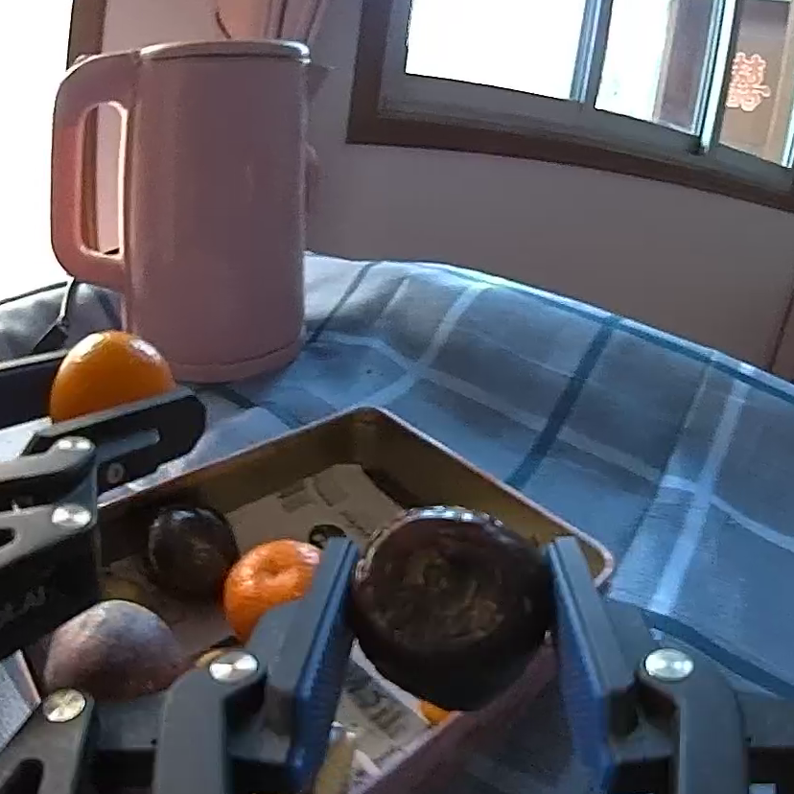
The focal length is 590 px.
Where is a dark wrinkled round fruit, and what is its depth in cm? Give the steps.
Pixel: (451, 602)
Edges: (365, 556), (535, 653)
Span in pixels = √((535 − 365)² + (653 − 556)²) = 196 px
True span ≈ 3.6 cm
Depth = focal length × true span ÷ span in pixels = 590 × 3.6 ÷ 196 = 10.8 cm
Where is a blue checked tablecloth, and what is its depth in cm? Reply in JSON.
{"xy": [754, 478], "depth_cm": 32.7}
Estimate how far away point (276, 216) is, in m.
0.37
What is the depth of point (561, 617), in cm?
9.7
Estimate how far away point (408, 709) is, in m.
0.20
